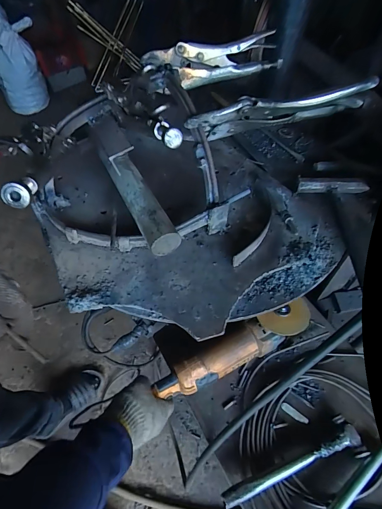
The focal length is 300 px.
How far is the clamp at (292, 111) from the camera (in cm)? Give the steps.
Edges: (183, 126), (376, 86)
True span across the line of sight ~ 21.1 cm
Apparent span = sqrt((376 - 183)**2 + (126 - 86)**2) = 197 px
Distance = focal length * true span / apparent span = 300 * 21.1 / 197 = 32.1 cm
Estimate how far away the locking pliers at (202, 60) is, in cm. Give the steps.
Edges: (141, 64), (275, 31)
True span across the line of sight ~ 17.2 cm
Apparent span = sqrt((275 - 141)**2 + (64 - 31)**2) = 138 px
Distance = focal length * true span / apparent span = 300 * 17.2 / 138 = 37.4 cm
